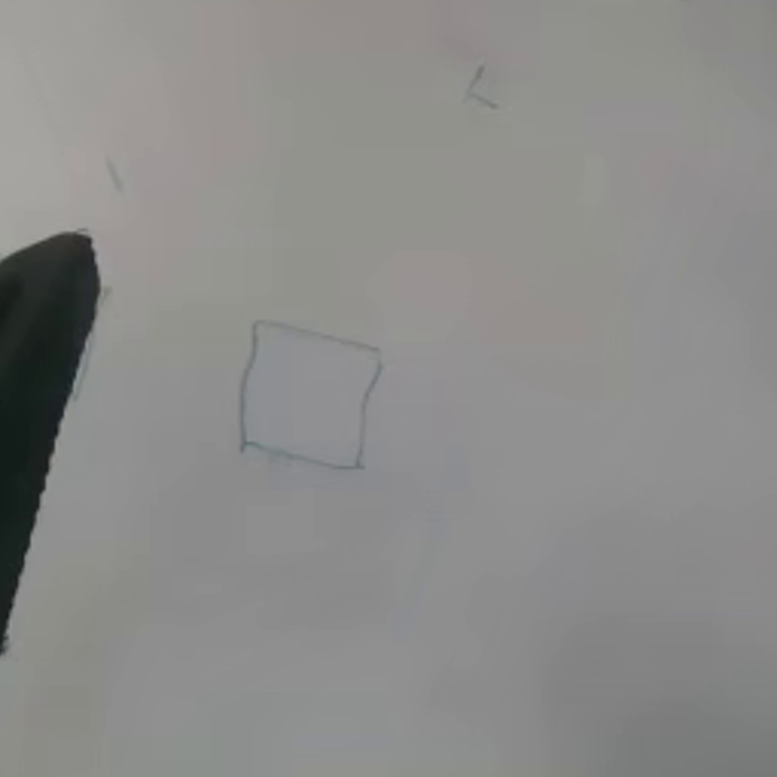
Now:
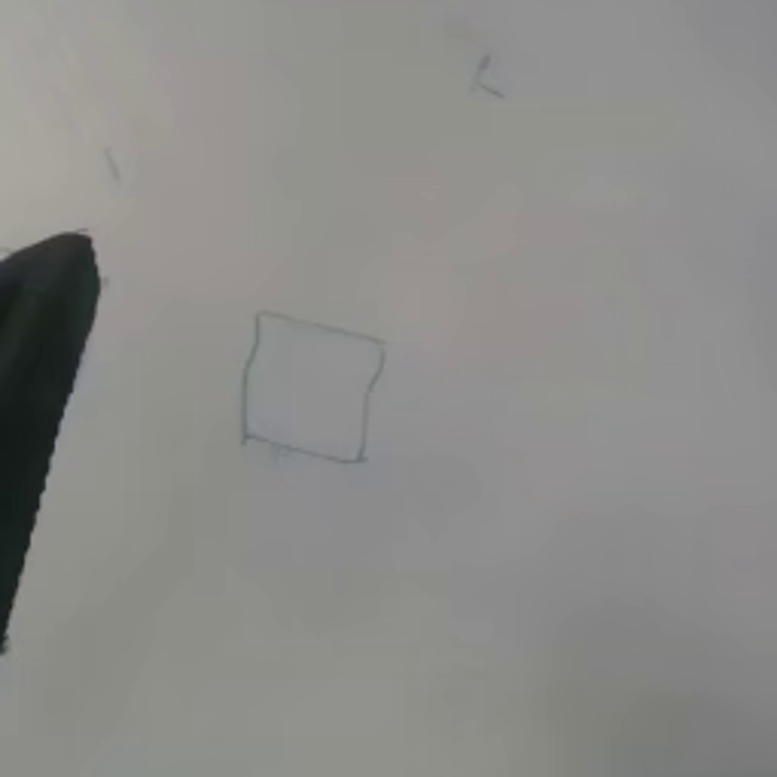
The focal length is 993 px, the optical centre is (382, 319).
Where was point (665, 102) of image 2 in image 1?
[658, 110]
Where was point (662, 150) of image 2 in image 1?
[655, 159]
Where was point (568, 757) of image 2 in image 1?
[567, 762]
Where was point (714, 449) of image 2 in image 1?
[709, 454]
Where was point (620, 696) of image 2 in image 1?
[618, 700]
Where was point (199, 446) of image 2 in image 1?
[198, 453]
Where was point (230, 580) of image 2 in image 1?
[229, 587]
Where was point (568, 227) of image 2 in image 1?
[563, 234]
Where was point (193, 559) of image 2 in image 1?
[192, 566]
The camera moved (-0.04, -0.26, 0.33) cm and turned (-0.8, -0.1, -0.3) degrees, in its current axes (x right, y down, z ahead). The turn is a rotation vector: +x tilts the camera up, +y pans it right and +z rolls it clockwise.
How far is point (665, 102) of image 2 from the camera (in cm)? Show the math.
In image 1: (658, 110)
Lens distortion: small
Corrected for the turn = (658, 110) rotated by (0.8, 0.1, 0.3) degrees = (662, 97)
Parallax in y = 97 - 102 = -5 px, too small to triangulate
Depth ≈ 38.8 cm
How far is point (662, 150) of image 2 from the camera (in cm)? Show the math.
In image 1: (655, 159)
Lens distortion: small
Corrected for the turn = (655, 159) rotated by (0.8, 0.1, 0.3) degrees = (658, 146)
Parallax in x = 658 - 662 = -4 px, too small to triangulate
Depth ≈ 38.6 cm
